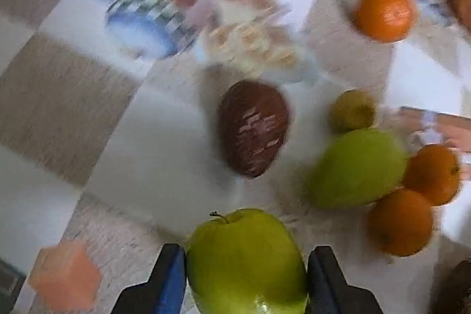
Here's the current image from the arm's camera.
<question>Does the dark wrinkled fruit @ (254, 118) measure more than 5 centimetres in width? Return a boolean.</question>
<answer>False</answer>
<question>depth check: moving the green apple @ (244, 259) to the dark wrinkled fruit @ (254, 118), does it go closer to the camera or farther from it?</question>
<answer>Farther</answer>
<question>When the green apple is moved to the dark wrinkled fruit @ (254, 118), is the motion up or down in the image?</question>
<answer>Up</answer>
